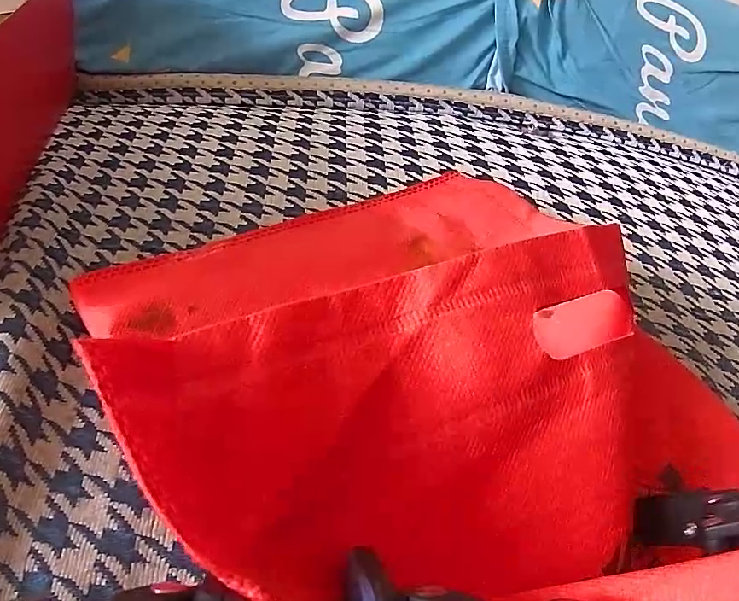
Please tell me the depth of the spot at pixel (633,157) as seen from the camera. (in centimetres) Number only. 51.8
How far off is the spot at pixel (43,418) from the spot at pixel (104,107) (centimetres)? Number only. 33.3
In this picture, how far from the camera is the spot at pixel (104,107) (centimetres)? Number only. 47.1
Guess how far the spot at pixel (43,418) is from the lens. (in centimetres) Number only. 22.4
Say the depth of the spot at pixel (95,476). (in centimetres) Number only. 21.0
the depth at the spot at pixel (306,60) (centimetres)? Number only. 51.4
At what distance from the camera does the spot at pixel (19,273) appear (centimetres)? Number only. 27.7
